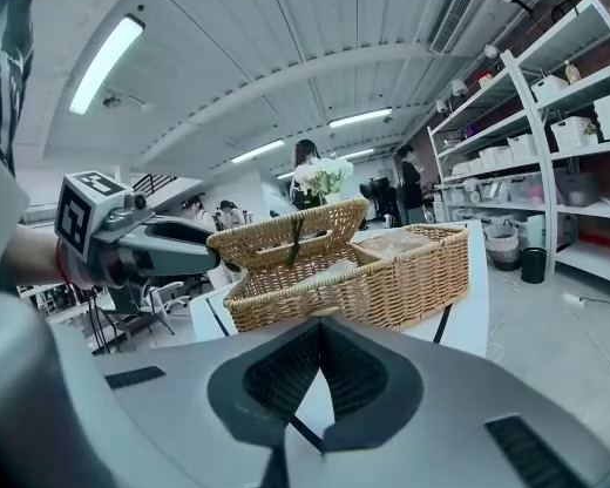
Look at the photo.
Where in the image can you see a wicker box?
Answer: (398, 280)
